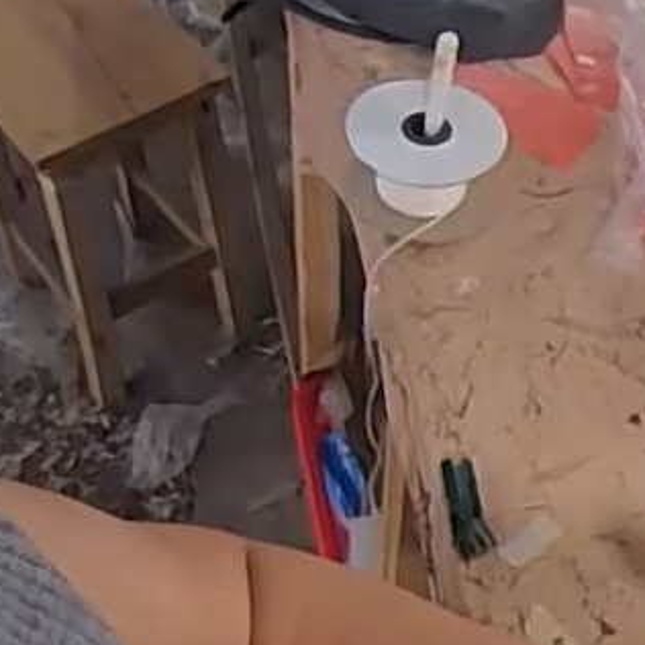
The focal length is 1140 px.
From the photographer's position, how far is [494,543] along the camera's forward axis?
54.5cm

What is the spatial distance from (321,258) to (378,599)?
0.697 metres

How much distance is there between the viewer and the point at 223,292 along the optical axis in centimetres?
155.3

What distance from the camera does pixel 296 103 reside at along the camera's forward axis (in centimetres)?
91.4

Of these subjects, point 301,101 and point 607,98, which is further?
point 301,101

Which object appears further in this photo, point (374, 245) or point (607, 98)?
point (607, 98)

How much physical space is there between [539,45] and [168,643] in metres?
0.527

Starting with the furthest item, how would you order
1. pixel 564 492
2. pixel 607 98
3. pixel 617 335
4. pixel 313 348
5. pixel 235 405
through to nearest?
pixel 235 405 → pixel 313 348 → pixel 607 98 → pixel 617 335 → pixel 564 492

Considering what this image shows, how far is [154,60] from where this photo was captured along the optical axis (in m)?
1.243

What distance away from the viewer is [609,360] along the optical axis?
0.618 metres

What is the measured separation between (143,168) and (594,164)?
1.001 m

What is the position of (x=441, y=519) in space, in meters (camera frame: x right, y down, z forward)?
(0.059, 0.097, 0.557)

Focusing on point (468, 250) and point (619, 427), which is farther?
point (468, 250)

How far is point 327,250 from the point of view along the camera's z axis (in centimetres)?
110.8

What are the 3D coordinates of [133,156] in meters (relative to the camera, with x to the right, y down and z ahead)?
(-0.260, -0.230, 1.610)

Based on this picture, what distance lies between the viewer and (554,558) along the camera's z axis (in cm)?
54.0

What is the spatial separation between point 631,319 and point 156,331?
97.3 cm

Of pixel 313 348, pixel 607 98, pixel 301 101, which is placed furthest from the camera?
pixel 313 348

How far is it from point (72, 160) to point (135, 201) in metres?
0.422

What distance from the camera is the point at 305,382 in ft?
3.950

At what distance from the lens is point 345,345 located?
1.171m

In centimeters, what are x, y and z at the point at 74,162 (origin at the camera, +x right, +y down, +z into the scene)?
(-25.6, -16.5, 120.9)

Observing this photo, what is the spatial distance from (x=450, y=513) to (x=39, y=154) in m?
0.770
